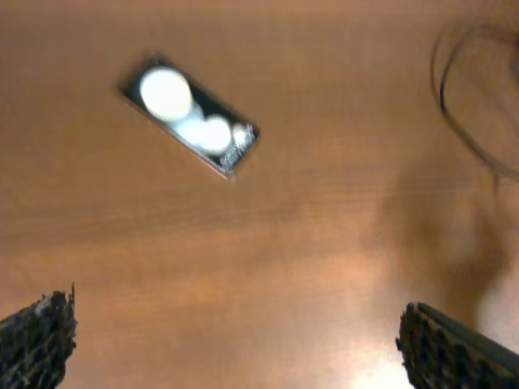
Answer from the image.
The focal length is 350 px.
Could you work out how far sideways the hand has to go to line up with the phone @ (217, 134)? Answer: 1.2 in left
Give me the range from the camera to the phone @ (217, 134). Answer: around 16.6 in
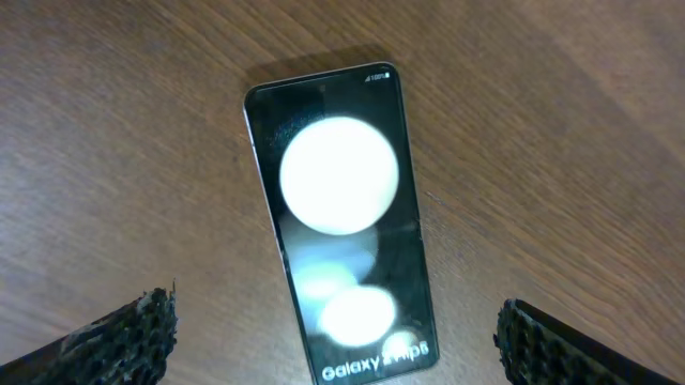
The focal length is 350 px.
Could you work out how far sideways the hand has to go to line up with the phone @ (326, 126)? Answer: 0.3 in left
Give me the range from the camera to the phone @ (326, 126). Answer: around 7.0 in
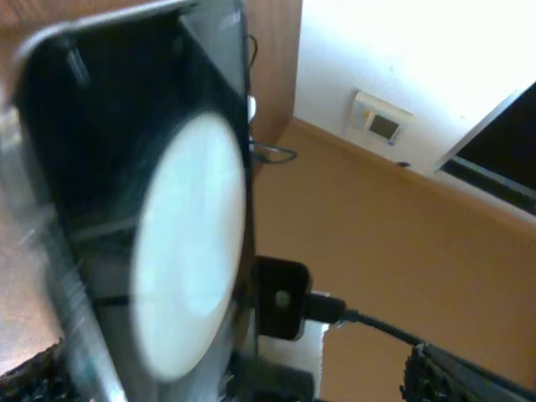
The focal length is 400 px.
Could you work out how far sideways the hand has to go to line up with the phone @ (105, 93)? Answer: 0.7 in left
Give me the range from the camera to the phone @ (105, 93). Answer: around 2.0 in
